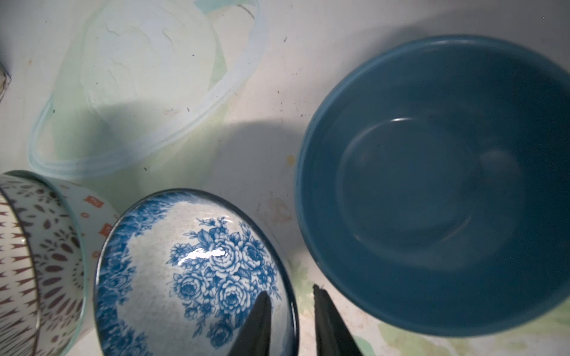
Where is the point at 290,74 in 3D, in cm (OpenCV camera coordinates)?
(0.3, -7.2, 14.4)

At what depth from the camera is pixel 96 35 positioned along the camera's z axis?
193 millimetres

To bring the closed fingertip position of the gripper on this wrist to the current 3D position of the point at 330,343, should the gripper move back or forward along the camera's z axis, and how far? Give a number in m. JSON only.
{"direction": "back", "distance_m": 0.032}

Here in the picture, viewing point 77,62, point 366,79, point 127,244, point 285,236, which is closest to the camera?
point 366,79

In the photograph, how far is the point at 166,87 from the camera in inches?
6.74

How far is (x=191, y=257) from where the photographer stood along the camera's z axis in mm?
125

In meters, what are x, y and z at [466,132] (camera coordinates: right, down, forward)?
(0.099, -0.026, 0.109)

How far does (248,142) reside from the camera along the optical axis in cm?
15.2

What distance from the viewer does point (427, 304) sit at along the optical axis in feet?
0.312

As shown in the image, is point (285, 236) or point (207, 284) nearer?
point (207, 284)

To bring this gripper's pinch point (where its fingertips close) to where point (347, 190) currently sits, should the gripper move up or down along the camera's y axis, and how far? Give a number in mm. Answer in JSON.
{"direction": "up", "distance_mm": 46}

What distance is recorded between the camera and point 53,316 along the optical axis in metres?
0.107

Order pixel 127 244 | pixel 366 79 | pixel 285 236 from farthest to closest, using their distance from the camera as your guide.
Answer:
1. pixel 285 236
2. pixel 127 244
3. pixel 366 79

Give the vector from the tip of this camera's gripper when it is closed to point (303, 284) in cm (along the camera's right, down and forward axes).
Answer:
(1.2, 1.7, 4.6)

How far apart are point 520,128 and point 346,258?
0.098 meters

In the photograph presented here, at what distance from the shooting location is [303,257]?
0.141 meters

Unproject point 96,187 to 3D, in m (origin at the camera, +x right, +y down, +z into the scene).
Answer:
(-0.183, 0.004, 0.192)

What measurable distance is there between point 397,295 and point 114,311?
5.85 inches

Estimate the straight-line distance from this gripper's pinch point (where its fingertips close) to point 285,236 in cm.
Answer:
5.2

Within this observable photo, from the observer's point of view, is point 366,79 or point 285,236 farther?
point 285,236

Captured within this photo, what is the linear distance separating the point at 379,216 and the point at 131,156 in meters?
0.210

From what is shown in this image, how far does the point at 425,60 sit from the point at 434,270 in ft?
0.324

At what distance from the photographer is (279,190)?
0.146 meters

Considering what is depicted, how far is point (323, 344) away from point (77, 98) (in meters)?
0.287

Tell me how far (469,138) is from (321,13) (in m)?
0.119

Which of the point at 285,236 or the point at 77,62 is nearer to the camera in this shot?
the point at 285,236

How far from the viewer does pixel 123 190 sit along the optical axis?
0.600ft
